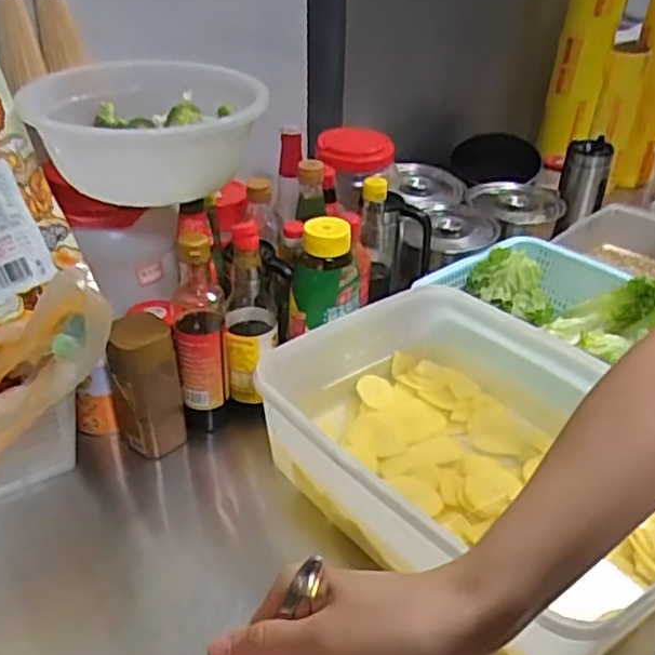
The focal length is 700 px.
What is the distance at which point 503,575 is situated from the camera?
0.279 meters

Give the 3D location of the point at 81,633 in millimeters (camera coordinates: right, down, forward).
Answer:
(-314, 390, 842)

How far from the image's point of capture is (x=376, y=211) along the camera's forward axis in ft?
3.600

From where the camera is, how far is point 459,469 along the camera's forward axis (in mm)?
793

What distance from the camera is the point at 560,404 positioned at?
884 mm

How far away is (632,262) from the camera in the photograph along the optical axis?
1.503 meters

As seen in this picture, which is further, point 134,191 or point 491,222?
point 491,222

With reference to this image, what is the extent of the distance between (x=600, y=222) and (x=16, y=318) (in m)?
1.227

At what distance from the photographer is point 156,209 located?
82.7cm

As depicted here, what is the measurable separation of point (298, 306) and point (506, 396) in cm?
29.5

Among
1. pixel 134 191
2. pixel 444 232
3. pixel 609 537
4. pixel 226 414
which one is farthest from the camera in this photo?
pixel 444 232

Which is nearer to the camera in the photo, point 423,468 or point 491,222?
point 423,468

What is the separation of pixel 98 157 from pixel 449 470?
0.505m

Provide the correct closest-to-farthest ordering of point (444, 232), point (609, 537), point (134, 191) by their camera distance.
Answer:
1. point (609, 537)
2. point (134, 191)
3. point (444, 232)

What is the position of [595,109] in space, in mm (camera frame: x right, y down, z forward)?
(851, -684, 2365)

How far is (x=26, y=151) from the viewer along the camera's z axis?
0.829 m

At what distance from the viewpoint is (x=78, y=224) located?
0.847 meters

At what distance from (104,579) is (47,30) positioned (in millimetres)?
686

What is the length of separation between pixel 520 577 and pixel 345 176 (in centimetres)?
108.1

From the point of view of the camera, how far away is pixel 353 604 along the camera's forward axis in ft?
0.895

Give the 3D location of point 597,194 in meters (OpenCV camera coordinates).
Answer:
(0.587, -0.285, 1.596)

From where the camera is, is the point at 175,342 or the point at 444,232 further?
the point at 444,232

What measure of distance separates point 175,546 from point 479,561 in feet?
2.275
